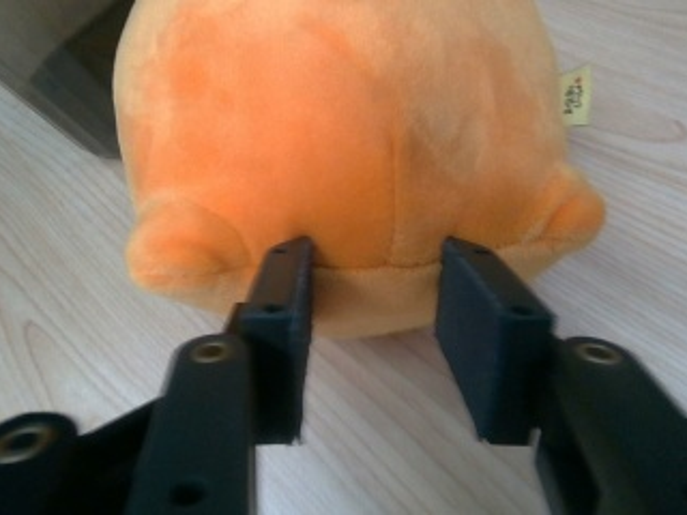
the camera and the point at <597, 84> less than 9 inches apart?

yes

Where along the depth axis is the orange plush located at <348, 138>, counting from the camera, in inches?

around 4.0 inches

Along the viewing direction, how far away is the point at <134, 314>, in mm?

around 186 millimeters

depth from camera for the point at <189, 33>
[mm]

around 100 millimeters

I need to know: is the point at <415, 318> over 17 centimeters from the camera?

no

